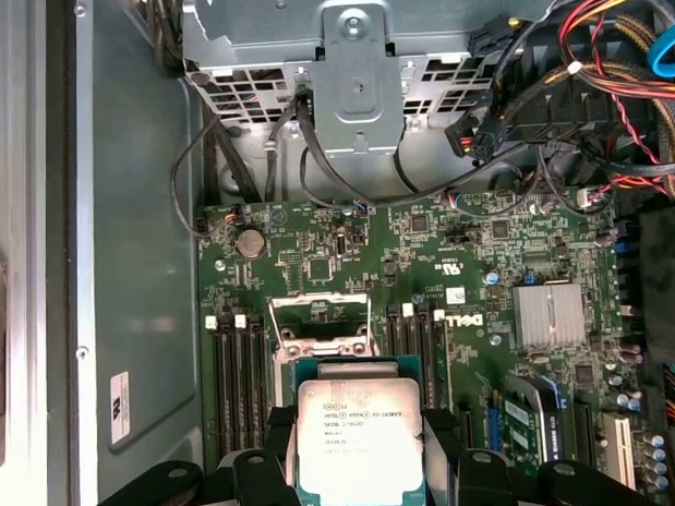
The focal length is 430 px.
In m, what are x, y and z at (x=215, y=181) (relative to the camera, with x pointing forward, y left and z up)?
(0.336, 0.095, 0.056)

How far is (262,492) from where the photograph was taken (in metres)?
0.088

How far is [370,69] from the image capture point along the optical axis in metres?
0.240

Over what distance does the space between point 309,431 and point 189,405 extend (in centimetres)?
17.7

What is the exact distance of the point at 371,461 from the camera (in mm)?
139

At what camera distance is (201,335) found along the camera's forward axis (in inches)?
12.21

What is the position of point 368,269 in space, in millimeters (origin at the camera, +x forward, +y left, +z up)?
(313, -22, -12)

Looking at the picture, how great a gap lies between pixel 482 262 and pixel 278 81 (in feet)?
0.613

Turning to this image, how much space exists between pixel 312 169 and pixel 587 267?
0.707ft

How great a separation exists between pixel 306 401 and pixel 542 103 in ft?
0.687

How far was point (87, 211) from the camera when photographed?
16.8cm

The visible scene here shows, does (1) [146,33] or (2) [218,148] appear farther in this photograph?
(2) [218,148]

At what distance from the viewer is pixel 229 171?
33.6 cm

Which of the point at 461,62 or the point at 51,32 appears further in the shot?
the point at 461,62

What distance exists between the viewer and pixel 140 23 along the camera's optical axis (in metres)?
0.241

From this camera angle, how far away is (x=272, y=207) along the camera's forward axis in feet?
1.042

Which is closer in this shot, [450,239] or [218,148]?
[450,239]

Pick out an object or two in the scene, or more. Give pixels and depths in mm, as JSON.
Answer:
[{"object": "green board", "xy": [475, 272], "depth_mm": 312}]
